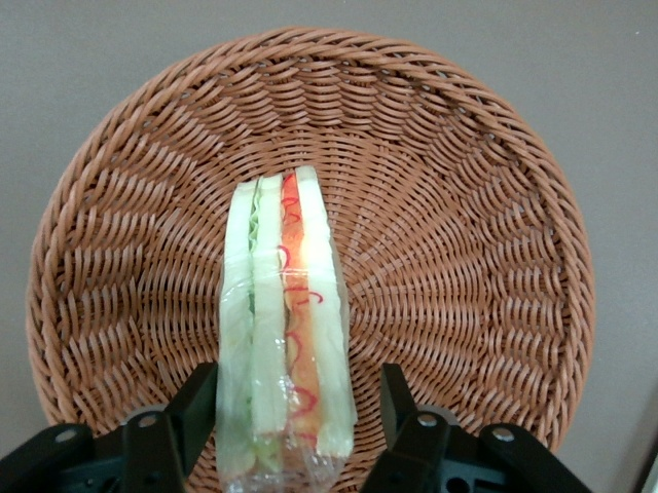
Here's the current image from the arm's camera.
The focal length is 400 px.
The sandwich at (286,329) appears at a camera distance of 15.4 cm.
The segment joining the reddish-brown wicker basket at (463,258) and the sandwich at (286,329) has a length of 14.2 cm.
Of the reddish-brown wicker basket at (463,258) and pixel (288,362), nearest the camera position is pixel (288,362).
Between pixel (627,266) and pixel (62,273), the one that comes first in depth is pixel (62,273).
